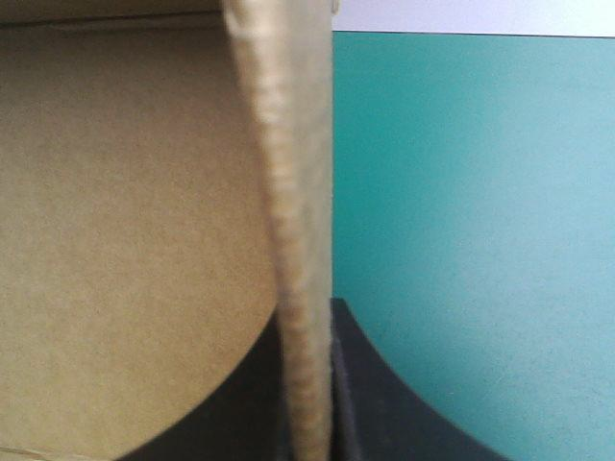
Question: Estimate how far from the lens the point at (478, 302) is.
[1] 25.6 inches
[2] 14.1 inches
Answer: 2

Question: Based on this photo, what's the distance between the point at (523, 147) and the point at (478, 302)?
[1] 5.4 inches
[2] 2.6 inches
Answer: 1

Question: The point at (396, 308) closer than the point at (352, 60)?
[1] No
[2] Yes
Answer: 2

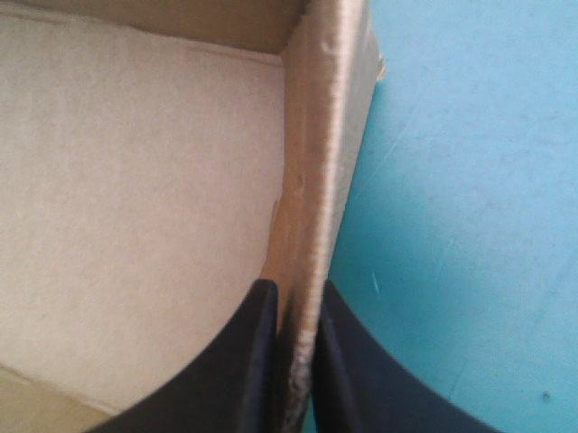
Question: Estimate how far from the lens the point at (177, 105) is.
[1] 4.6 inches
[2] 11.2 inches
[3] 17.5 inches
[4] 7.2 inches
Answer: 4

Question: Based on this photo, what's the distance between the point at (554, 226) and the point at (72, 126)?
[1] 3.6 inches
[2] 8.0 inches
[3] 1.7 inches
Answer: 2

Question: The point at (84, 201) closer than the point at (564, 155)?
[1] No
[2] Yes
Answer: 1

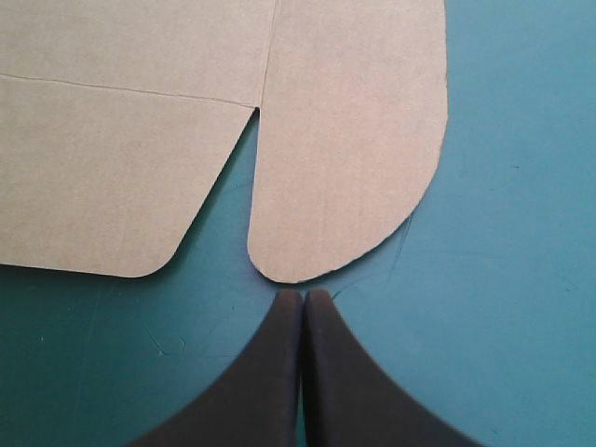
Question: Estimate how far from the lens the point at (291, 177) is.
[1] 15.9 inches
[2] 4.8 inches
[3] 8.7 inches
Answer: 3

Question: Based on this photo, what's the distance between the point at (291, 200) and the point at (146, 238)?
[1] 2.7 inches
[2] 1.3 inches
Answer: 1

Question: The point at (374, 15) closer than the point at (146, 238)?
[1] Yes
[2] No
Answer: 2

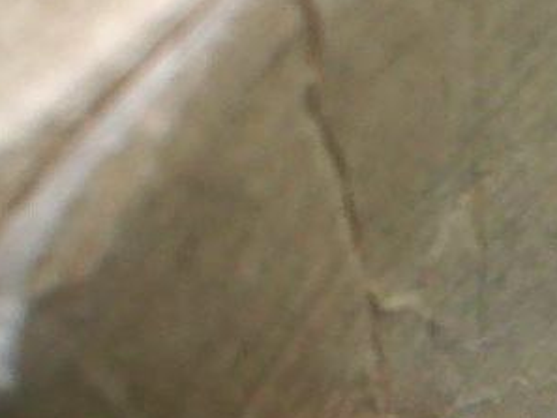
Question: Estimate how far from the lens the point at (289, 270) is.
[1] 0.7 inches
[2] 2.9 inches
[3] 1.1 inches
[4] 1.8 inches
Answer: 2

Question: Based on this photo, what's the distance between the point at (514, 128) and the point at (340, 343)?
[1] 1.1 inches
[2] 0.7 inches
Answer: 1

